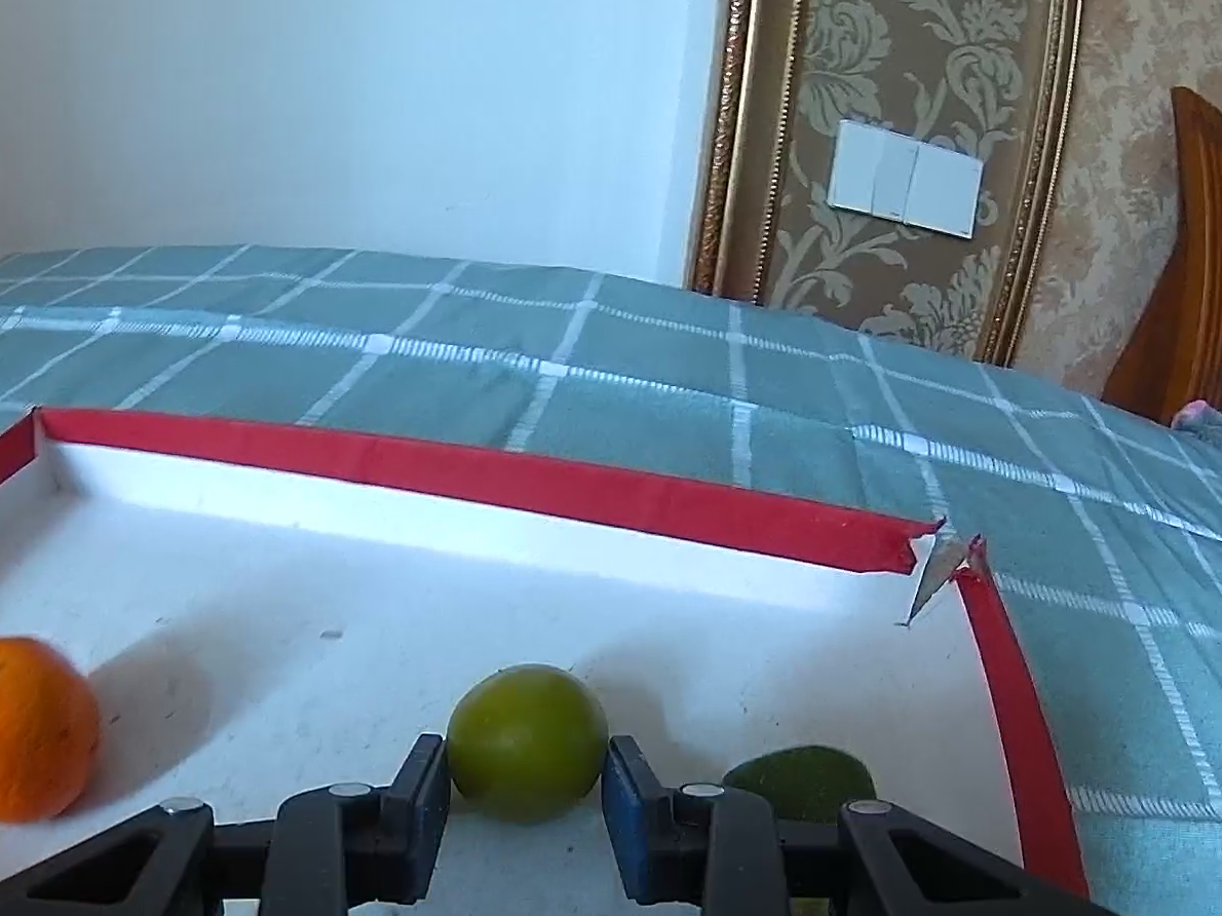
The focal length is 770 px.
Q: Which way across the photo must the green round fruit at <525, 756> be dragged so that it reaches the orange at <11, 742>? Answer right or left. Answer in JSON.
A: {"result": "left"}
Q: left or right: which way does the red box at <471, 494> go to reach the orange at <11, 742>? Answer in JSON.
A: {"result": "left"}
Q: Moving the red box at <471, 494> toward the orange at <11, 742>: up or down, as seen in the picture? Answer in JSON.
A: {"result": "down"}
